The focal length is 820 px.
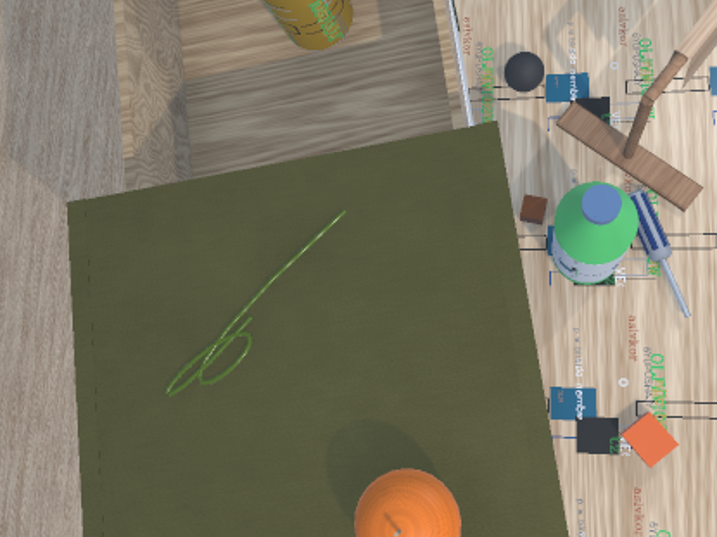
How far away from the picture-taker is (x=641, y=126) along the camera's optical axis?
0.74 meters

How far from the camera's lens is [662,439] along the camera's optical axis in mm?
781

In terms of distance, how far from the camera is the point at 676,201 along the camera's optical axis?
821 millimetres

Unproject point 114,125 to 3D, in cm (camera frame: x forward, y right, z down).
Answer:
(193.2, -57.8, -34.1)

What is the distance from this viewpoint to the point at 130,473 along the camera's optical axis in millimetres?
549

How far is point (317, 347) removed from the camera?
53.5cm

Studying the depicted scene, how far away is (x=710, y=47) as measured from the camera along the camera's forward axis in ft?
2.36

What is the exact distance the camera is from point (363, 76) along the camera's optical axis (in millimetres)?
731

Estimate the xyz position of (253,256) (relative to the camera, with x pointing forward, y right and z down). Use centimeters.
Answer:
(55.4, -7.1, -0.8)

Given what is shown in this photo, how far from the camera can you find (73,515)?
5.916ft

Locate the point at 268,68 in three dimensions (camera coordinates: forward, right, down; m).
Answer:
(0.752, -0.083, -0.186)

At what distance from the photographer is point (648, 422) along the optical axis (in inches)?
30.94
